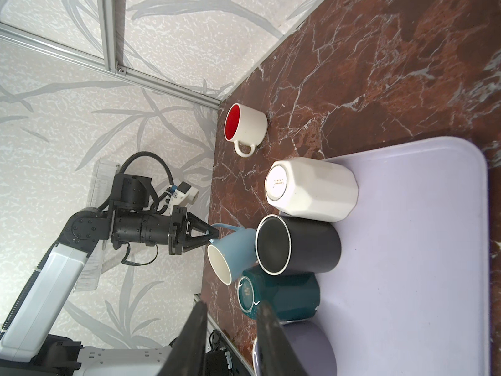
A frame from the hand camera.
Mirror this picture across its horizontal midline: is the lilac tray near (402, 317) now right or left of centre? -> Right.
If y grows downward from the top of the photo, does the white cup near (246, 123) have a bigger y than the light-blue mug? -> No.
